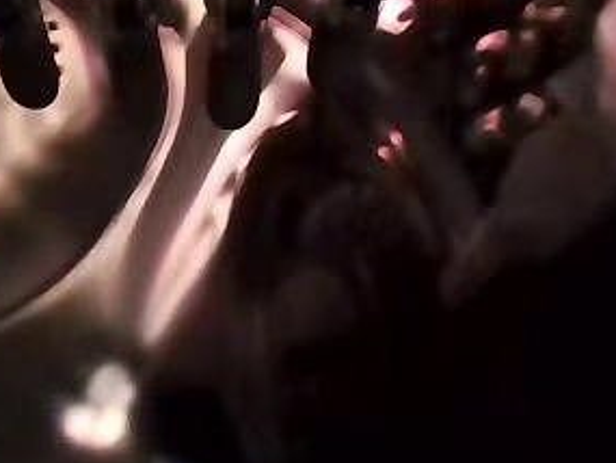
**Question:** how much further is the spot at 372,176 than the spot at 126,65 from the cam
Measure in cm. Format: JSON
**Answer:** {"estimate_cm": 5.0}

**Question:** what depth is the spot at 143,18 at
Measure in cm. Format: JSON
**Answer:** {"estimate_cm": 12.4}

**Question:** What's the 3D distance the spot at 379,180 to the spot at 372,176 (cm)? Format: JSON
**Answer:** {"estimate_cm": 0.2}

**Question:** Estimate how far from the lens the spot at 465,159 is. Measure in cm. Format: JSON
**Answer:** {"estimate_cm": 17.8}

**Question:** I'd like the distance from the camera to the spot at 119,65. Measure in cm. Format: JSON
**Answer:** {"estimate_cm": 13.0}

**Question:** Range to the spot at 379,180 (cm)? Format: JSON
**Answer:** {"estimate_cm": 18.1}

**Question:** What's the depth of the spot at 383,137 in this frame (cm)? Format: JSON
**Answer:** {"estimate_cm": 18.1}

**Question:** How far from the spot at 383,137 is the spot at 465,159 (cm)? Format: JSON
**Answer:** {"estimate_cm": 2.0}

